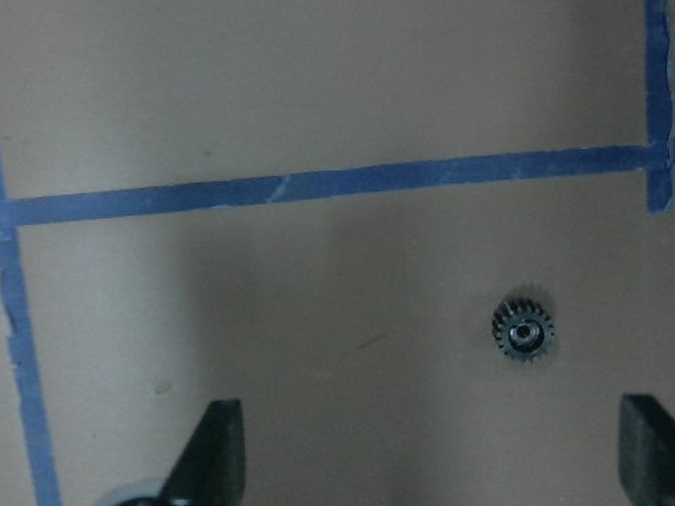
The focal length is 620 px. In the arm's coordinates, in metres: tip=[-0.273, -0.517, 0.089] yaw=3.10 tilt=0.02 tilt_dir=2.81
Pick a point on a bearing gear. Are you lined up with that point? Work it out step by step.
Bearing gear: at (525, 332)
Where the gripper would land: (409, 316)
Offset right in the image ~ 0.043 m
Offset up in the image ~ -0.006 m
Image right, in the arm's axes = (cos(yaw), sin(yaw)) = (cos(3.10), sin(3.10)) = (-0.999, 0.042)
Image up, in the arm's axes = (-sin(yaw), cos(yaw)) = (-0.042, -0.999)
Move = offset right * image right + offset up * image up = 0.043 * (-0.999, 0.042) + (-0.006) * (-0.042, -0.999) = (-0.043, 0.008) m
Target = tip + move = (-0.273, -0.517) + (-0.043, 0.008) = (-0.316, -0.509) m
Distance to move = sqrt((-0.043)**2 + 0.008**2) = 0.044 m
Lined up (within 0.02 m)? 0.044 >= 0.02, so no
